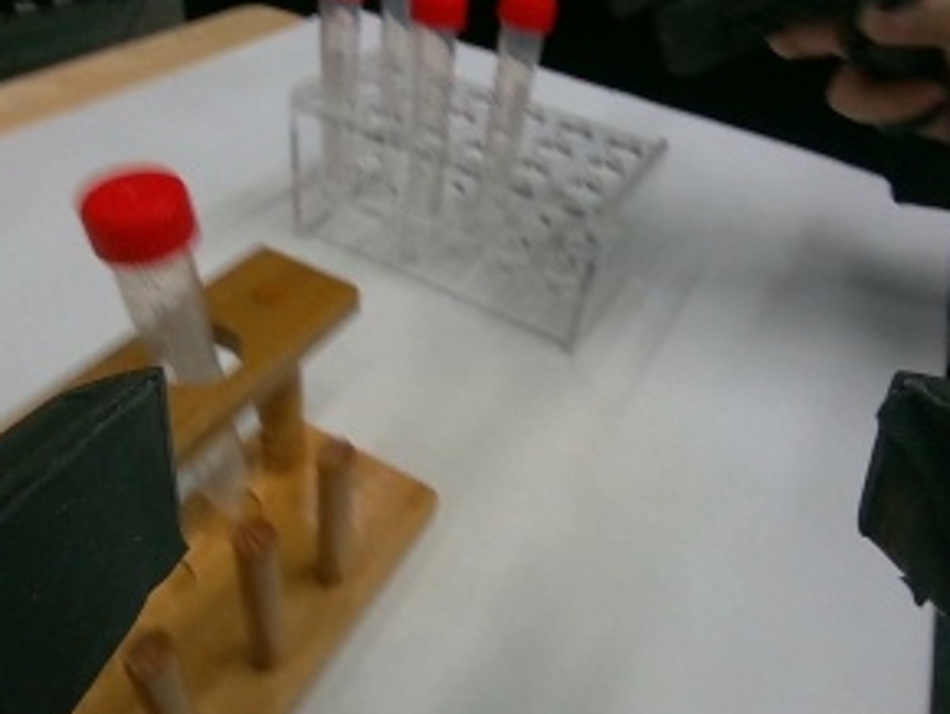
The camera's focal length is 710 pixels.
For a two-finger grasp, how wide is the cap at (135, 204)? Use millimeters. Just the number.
19
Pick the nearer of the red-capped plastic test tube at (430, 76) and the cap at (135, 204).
cap
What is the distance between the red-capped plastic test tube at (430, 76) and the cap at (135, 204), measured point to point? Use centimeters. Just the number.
18.0
